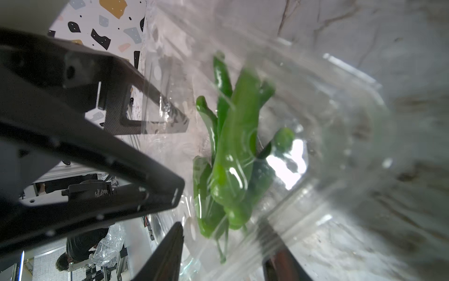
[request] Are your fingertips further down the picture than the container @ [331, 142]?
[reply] Yes.
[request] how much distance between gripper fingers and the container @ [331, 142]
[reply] Close to 0.085 meters.
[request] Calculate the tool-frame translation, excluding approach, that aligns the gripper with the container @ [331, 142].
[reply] The gripper should go 0.069 meters right and 0.041 meters up.
